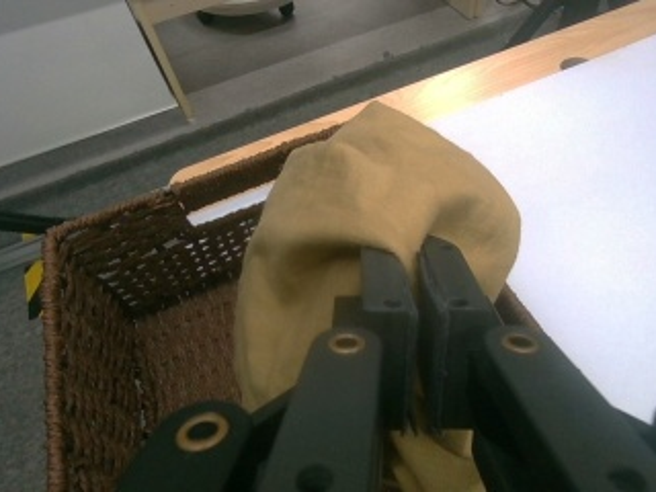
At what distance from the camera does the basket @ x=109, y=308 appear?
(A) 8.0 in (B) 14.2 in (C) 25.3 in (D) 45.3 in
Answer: (B) 14.2 in
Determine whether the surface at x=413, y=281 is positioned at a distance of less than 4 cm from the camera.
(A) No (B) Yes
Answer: (A) No
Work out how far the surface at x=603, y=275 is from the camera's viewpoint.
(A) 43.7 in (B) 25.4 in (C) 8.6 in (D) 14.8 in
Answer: (D) 14.8 in
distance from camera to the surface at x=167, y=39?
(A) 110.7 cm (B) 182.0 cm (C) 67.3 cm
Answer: (B) 182.0 cm
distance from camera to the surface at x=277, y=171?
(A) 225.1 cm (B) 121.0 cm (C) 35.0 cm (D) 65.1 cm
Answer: (C) 35.0 cm
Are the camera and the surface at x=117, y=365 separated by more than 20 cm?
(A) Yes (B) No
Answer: (A) Yes
